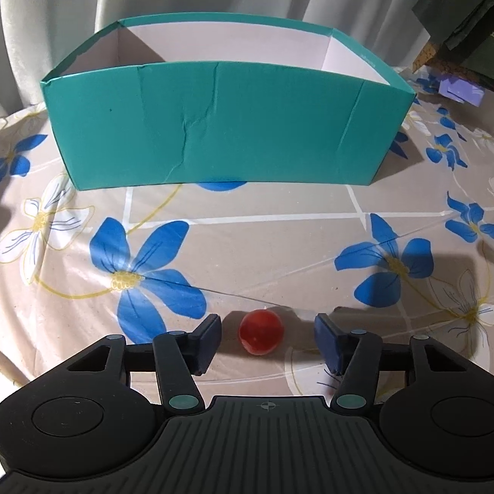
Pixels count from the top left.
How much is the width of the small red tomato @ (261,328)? Around 0.026 m
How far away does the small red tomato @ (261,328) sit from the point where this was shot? Around 0.158 m
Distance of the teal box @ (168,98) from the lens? Around 0.160 m
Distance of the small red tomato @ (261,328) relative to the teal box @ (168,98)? Around 0.157 m
